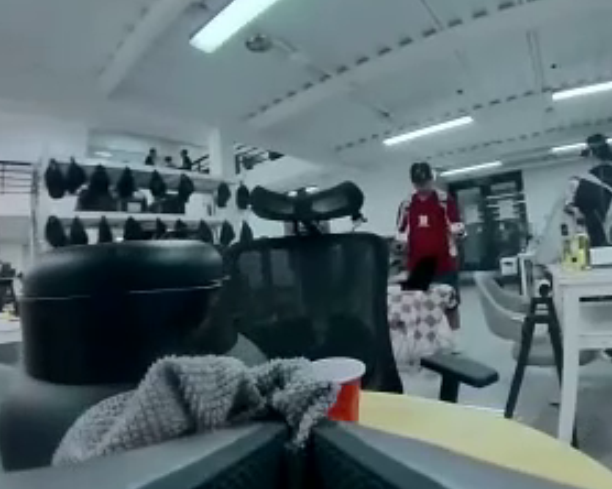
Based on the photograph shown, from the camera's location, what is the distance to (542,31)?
2503 mm

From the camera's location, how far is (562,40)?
2602 millimetres

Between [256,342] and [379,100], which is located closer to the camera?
[256,342]

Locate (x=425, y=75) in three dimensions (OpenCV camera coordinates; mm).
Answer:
(1346, -1897, 3402)

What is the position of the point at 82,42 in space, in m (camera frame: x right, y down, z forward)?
(-1.853, -1.694, 2.221)

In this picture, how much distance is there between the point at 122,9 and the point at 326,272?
2.517 meters

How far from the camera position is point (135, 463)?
7.0 cm

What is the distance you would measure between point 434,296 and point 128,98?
3.424 metres

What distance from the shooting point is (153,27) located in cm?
206.7

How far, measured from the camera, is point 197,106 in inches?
145.37

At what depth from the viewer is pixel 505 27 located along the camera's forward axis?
233.9 centimetres

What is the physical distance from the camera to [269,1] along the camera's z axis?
176.0 cm

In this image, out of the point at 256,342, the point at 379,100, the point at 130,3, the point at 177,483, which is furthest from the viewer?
the point at 379,100

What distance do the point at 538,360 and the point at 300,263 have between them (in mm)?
1101

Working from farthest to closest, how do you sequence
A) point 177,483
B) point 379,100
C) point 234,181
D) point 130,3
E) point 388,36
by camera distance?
point 379,100 > point 234,181 > point 388,36 > point 130,3 > point 177,483

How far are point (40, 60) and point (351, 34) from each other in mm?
2769

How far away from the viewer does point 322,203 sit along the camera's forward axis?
1.037 m

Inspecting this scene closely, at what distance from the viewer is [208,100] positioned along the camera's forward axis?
360.6cm

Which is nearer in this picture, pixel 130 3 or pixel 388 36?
pixel 130 3

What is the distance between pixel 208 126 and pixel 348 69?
176.6 centimetres

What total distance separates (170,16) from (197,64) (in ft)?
2.983

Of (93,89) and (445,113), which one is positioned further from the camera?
(445,113)

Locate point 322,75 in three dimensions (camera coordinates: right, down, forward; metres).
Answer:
(0.180, -1.822, 3.375)
